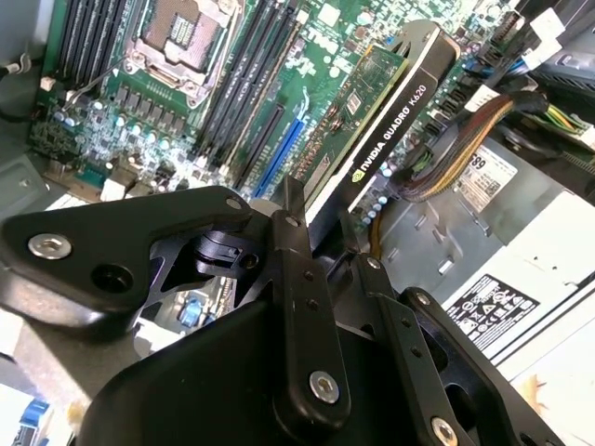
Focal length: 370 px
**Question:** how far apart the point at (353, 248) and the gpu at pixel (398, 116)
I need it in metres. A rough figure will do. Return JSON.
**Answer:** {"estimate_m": 0.05}

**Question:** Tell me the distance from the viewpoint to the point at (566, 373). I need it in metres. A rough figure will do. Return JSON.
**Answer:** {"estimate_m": 0.82}

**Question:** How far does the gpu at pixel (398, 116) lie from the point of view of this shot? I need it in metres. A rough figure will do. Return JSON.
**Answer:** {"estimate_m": 0.12}

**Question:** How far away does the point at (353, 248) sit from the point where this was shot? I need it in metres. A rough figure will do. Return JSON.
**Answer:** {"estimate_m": 0.13}

